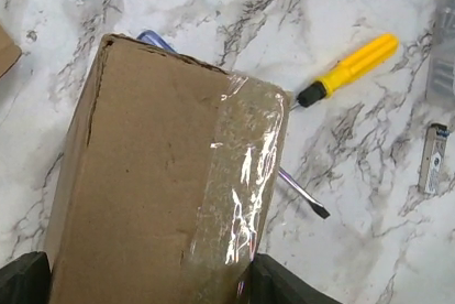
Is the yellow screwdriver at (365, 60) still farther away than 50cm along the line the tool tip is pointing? No
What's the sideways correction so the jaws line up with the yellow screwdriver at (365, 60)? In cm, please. Right: 16.5cm
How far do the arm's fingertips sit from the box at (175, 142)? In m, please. 0.045m
